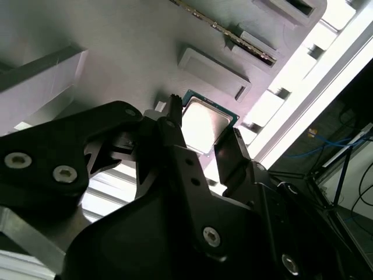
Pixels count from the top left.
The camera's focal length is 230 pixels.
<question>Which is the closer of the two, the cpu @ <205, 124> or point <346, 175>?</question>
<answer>cpu @ <205, 124></answer>
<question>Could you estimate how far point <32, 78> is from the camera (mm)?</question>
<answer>123</answer>
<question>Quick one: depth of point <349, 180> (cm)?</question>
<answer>117.8</answer>
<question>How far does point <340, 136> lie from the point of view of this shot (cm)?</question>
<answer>117.5</answer>
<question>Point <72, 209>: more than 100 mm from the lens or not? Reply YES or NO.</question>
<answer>NO</answer>
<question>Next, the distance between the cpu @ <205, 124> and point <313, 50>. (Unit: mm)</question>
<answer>113</answer>
